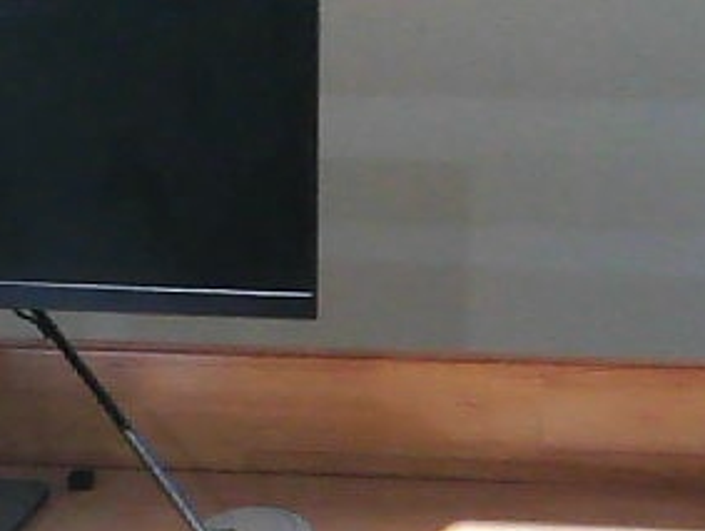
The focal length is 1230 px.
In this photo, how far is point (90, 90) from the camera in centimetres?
59.6

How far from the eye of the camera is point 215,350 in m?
0.798

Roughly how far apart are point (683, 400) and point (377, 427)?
19.6 centimetres

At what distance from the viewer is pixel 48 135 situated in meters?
0.602

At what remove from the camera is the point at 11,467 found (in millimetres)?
814

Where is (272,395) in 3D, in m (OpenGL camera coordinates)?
(-0.051, -0.084, -0.800)

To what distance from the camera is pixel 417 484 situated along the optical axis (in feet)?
2.599

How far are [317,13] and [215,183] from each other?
92 mm

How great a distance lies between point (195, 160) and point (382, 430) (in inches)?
10.71

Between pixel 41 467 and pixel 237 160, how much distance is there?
322mm

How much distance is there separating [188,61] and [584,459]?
1.227 feet

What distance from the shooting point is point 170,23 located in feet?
1.924

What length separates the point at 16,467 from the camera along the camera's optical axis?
814mm

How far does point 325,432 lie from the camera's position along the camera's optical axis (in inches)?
31.60

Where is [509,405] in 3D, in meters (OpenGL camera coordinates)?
(0.101, -0.090, -0.787)

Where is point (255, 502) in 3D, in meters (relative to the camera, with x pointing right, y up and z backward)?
(-0.060, -0.148, -0.764)

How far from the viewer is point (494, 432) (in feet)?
2.598

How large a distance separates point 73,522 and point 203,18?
1.040ft
